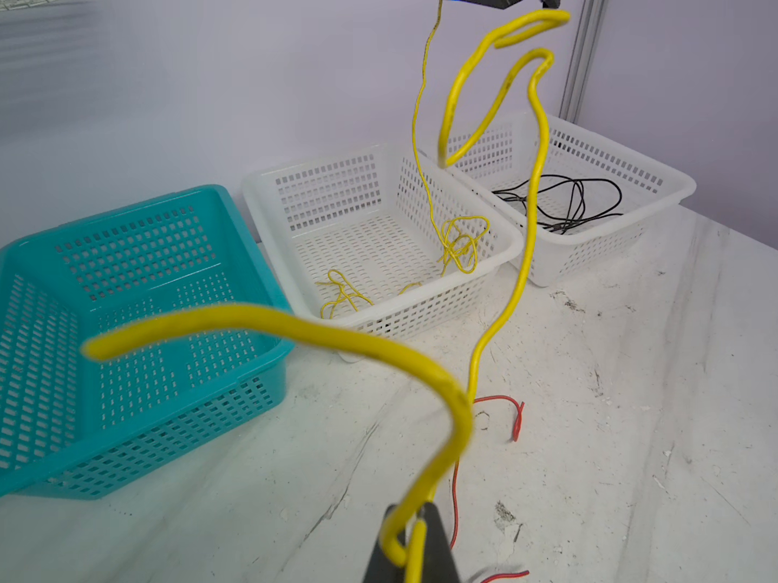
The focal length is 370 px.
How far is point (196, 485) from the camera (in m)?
0.346
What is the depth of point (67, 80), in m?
0.416
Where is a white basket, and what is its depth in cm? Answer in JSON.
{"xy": [341, 210], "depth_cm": 62.1}
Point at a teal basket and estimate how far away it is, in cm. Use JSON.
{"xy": [59, 424], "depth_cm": 35.8}
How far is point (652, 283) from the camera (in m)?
0.513
